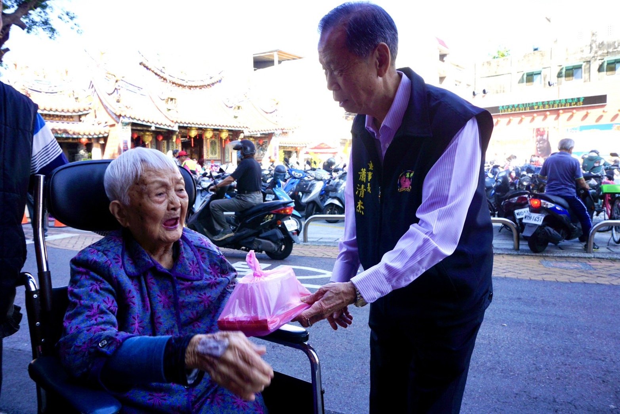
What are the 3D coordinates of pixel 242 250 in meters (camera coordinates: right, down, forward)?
(-1.02, 0.66, 7.22)

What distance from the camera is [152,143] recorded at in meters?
23.0

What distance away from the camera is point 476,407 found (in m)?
2.72

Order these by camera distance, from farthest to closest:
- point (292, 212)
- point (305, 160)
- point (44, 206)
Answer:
point (305, 160) > point (292, 212) > point (44, 206)

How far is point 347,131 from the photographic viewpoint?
34094 mm

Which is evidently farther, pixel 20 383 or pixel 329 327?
pixel 329 327

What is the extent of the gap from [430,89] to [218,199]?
5.93m

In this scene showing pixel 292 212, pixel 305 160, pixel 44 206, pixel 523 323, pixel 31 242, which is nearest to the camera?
pixel 44 206

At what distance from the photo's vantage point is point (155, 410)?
1.57 meters

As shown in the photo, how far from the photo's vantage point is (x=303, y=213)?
11.8 metres

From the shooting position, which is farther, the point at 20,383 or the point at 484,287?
the point at 20,383

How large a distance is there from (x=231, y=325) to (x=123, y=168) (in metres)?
0.70

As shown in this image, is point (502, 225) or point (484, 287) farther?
point (502, 225)

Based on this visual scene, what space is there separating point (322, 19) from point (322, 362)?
249cm

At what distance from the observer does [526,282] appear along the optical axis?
5.41m

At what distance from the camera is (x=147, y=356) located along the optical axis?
1.30 metres

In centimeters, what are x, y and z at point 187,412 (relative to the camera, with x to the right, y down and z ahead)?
(-41, 69, 160)

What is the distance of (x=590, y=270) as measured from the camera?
589 centimetres

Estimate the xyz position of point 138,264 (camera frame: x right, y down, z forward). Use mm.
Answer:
(-621, 210, 1720)

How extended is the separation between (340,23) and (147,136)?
72.1 feet

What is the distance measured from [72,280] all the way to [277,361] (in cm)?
214

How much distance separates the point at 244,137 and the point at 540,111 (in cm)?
2219

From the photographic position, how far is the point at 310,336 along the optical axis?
3.98 m
